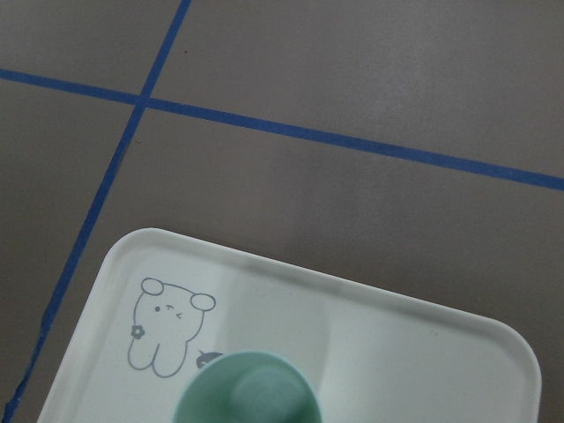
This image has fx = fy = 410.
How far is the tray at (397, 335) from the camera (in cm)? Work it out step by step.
Real span ~ 32.8 cm
Edge pixels: (77, 326), (506, 326)
Apparent span = 506 - 77 = 429 px
Distance from the camera = focal length * real span / apparent span = 410 * 32.8 / 429 = 31.3 cm
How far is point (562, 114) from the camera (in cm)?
36.0
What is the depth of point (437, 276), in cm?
32.5
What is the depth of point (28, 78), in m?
0.35
